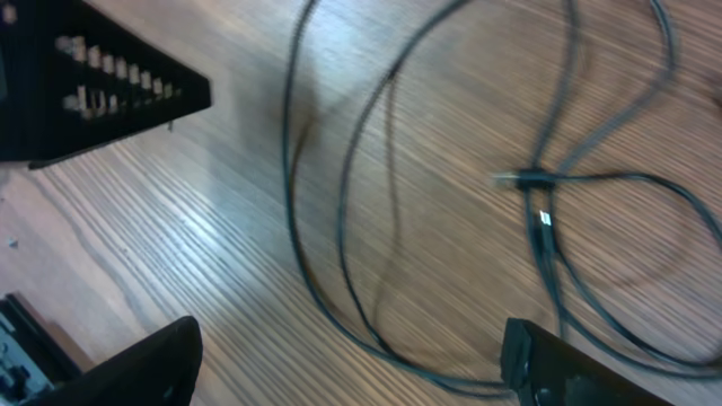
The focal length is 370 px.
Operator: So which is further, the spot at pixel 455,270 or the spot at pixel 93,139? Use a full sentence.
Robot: Depth comparison of the spot at pixel 455,270 and the spot at pixel 93,139: the farther is the spot at pixel 455,270.
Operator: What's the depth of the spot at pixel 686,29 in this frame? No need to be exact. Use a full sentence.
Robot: Along the camera's viewing axis, the spot at pixel 686,29 is 19cm out.
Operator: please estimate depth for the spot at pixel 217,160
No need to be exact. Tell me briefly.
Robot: The camera depth at the spot at pixel 217,160 is 29cm.
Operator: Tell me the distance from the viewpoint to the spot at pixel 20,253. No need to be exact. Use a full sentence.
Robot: Along the camera's viewing axis, the spot at pixel 20,253 is 38cm out.
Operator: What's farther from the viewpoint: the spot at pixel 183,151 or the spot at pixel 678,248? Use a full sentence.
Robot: In this photo, of the spot at pixel 183,151 and the spot at pixel 678,248, the more distant one is the spot at pixel 183,151.
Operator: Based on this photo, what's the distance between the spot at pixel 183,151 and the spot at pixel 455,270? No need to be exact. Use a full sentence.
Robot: The distance separating the spot at pixel 183,151 and the spot at pixel 455,270 is roughly 23cm.
